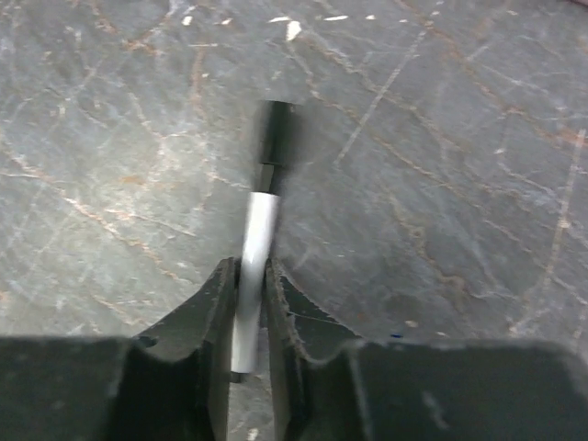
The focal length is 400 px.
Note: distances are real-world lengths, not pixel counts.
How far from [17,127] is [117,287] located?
0.251 ft

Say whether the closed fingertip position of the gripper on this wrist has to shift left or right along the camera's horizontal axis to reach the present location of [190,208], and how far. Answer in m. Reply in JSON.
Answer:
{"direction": "left", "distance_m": 0.024}

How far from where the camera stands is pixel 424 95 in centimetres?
15.8

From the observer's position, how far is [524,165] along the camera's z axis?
159 mm

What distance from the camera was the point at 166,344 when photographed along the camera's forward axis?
0.07 meters

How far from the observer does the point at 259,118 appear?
0.15 metres

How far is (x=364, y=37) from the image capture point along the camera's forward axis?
0.516 feet

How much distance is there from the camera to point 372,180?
0.16 meters

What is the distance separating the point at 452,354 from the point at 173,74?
0.15 m

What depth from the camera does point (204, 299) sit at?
0.326ft

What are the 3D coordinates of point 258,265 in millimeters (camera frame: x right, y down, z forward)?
(-13, 17, 147)

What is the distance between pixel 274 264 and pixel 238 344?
0.121 feet

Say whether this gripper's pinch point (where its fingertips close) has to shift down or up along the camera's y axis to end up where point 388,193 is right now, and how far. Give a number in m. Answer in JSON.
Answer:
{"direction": "up", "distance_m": 0.028}

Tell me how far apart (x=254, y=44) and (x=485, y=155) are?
0.10m

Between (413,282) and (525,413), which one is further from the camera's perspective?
(413,282)

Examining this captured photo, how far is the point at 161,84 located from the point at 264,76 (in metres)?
0.04

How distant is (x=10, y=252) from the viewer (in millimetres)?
148

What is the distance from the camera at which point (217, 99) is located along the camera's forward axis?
154 mm

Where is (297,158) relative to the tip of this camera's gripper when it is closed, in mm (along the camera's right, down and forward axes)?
(18, -41, 6)

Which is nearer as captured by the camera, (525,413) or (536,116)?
(525,413)

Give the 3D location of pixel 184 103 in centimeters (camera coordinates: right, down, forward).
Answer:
(-4.3, -4.6, 15.3)

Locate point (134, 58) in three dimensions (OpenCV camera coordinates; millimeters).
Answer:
(-64, -65, 152)

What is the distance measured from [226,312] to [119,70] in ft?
0.36

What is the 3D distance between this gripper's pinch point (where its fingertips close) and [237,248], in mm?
10

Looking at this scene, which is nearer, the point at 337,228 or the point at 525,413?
the point at 525,413
